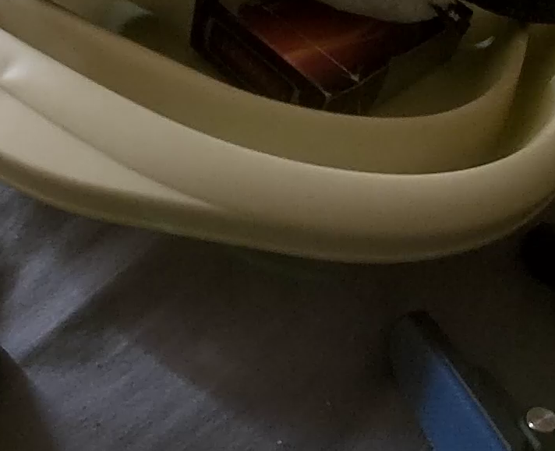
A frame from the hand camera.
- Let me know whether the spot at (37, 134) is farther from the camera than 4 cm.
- yes
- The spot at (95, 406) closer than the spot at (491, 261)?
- yes
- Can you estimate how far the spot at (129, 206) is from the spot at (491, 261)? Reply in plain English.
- The actual distance between the spot at (491, 261) and the spot at (129, 206) is close to 12.0 cm.
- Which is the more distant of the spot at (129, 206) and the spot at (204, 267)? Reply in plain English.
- Checking the spot at (129, 206) against the spot at (204, 267), the farther from the camera turns out to be the spot at (204, 267).
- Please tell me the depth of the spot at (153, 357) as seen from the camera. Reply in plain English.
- The distance between the lens and the spot at (153, 357) is 10.9 cm.
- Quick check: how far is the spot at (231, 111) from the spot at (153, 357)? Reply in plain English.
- The spot at (153, 357) lies at a distance from the spot at (231, 111) of about 6.1 cm.
